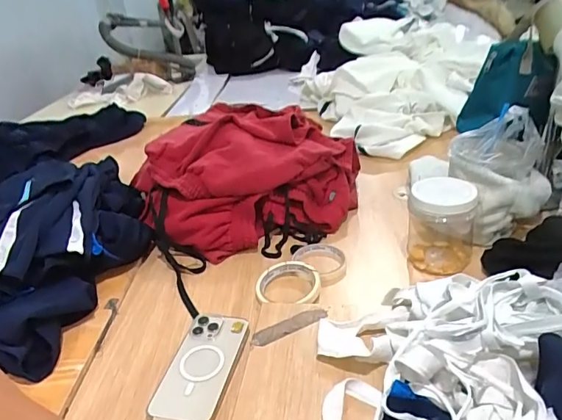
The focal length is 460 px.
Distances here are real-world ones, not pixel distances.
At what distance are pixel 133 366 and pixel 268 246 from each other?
0.975 feet

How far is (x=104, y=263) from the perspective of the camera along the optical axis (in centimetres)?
67.5

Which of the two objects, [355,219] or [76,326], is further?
[355,219]

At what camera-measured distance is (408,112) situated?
46.46 inches

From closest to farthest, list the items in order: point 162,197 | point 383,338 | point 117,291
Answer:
point 383,338, point 117,291, point 162,197

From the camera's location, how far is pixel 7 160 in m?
1.03

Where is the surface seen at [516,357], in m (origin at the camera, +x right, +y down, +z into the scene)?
(0.210, 0.132, 0.408)

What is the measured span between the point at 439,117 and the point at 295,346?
84.1 centimetres

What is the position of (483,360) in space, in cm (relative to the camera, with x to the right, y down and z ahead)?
(18.3, 13.6, 41.1)

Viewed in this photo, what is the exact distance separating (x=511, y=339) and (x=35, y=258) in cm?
59.7

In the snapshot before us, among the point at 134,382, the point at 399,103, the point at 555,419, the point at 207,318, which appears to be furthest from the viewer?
the point at 399,103

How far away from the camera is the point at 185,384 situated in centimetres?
53.4

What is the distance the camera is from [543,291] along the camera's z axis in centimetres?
46.7

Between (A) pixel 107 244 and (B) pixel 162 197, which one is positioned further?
(B) pixel 162 197

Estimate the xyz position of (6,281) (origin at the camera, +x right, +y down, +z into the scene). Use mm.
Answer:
(-369, 96, 612)

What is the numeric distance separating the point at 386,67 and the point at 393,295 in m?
0.85

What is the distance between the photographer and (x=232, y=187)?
77.5 centimetres

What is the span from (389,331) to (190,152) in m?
0.49

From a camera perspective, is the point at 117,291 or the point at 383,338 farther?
the point at 117,291

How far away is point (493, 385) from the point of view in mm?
401

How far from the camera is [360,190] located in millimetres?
1001

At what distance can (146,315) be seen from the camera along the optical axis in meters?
0.66

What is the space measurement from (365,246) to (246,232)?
0.685 ft
